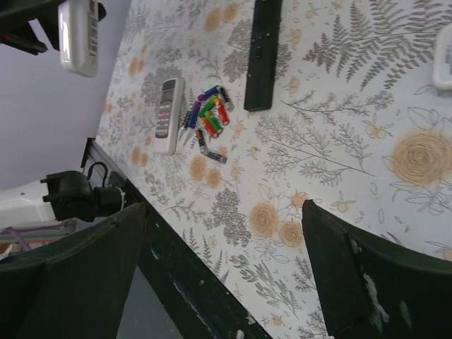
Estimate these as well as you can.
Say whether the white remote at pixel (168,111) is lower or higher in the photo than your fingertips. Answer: Higher
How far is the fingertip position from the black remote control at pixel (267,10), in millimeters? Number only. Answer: 300
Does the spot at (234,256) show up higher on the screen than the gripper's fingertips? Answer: No
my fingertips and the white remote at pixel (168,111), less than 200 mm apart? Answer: No
